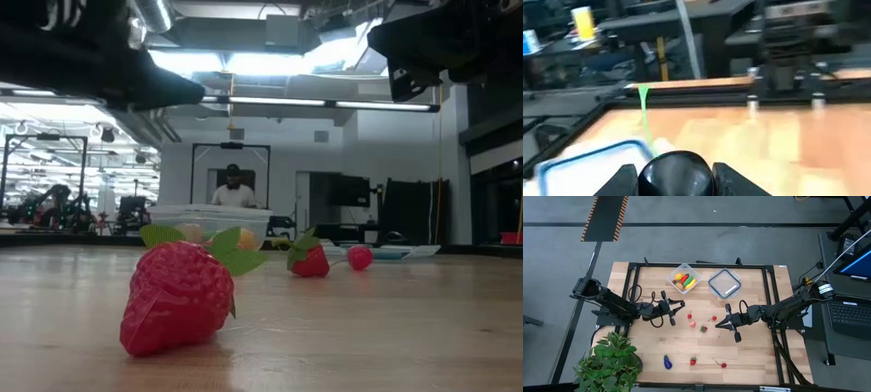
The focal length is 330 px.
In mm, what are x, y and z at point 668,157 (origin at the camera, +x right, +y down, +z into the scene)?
(-9, 18, 96)

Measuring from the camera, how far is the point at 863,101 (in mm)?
598

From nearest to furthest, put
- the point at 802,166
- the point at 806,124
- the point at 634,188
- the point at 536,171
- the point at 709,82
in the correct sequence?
1. the point at 634,188
2. the point at 802,166
3. the point at 536,171
4. the point at 806,124
5. the point at 709,82

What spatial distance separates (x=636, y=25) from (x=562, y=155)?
635 millimetres

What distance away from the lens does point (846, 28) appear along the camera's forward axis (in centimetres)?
28.0

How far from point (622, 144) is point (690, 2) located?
734 millimetres

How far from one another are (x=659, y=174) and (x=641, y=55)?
250.4 centimetres

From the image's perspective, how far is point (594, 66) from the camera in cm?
355.7

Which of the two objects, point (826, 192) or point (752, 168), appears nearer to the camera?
point (826, 192)

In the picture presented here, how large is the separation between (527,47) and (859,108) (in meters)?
2.33

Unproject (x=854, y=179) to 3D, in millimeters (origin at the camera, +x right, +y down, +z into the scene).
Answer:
(176, 95, 400)

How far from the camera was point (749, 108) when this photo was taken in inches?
25.12

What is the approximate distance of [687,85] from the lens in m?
0.81

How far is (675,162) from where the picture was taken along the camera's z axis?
9.4 centimetres

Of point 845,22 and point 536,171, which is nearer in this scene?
point 845,22

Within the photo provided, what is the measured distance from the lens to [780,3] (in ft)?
0.94

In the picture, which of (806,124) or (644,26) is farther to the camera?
(644,26)

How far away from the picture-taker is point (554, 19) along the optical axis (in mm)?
3541

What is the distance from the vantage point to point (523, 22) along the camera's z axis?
355.5 cm

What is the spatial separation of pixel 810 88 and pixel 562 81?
3.70m

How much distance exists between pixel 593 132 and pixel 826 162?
40.7 centimetres

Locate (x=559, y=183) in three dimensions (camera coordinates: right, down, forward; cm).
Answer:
(-20.1, 12.4, 45.0)

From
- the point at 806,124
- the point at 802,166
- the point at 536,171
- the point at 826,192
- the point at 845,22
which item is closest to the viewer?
the point at 845,22
